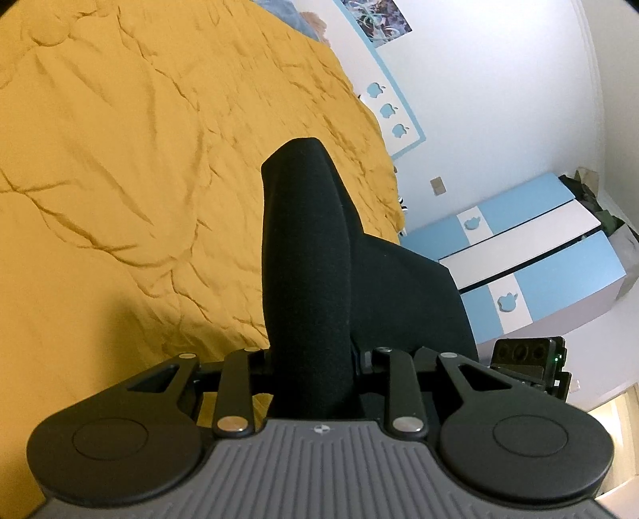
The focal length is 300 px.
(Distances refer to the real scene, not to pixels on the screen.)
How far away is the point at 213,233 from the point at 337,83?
131.1cm

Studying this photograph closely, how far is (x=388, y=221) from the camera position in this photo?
153.0 centimetres

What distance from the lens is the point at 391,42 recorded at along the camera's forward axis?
147.3 cm

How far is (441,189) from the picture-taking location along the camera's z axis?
7.576 ft

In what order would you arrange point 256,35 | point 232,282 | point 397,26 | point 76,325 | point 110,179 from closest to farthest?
point 76,325, point 110,179, point 232,282, point 256,35, point 397,26

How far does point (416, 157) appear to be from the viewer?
2107mm

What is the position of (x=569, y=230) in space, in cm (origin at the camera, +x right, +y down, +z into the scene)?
(179.9, -31.4, 165.2)

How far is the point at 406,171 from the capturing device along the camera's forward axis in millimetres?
2196

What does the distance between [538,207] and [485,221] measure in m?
0.492

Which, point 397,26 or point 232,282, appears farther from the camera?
point 397,26

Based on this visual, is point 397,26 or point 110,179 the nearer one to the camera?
point 110,179

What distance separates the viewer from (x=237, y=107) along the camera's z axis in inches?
21.99

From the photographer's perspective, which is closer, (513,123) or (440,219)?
(513,123)

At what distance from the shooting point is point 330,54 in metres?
1.245

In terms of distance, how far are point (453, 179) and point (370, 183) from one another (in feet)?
3.860

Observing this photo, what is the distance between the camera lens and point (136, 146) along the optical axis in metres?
0.285

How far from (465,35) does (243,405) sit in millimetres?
2267

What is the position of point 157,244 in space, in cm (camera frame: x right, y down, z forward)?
(-17.4, -3.1, 28.2)

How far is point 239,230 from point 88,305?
0.262 m

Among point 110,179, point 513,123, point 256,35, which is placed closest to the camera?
point 110,179

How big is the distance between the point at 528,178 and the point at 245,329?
274.0 centimetres

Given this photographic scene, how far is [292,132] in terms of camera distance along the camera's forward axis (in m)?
0.801

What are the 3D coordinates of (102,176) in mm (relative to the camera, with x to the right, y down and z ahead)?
(-224, -98, 232)
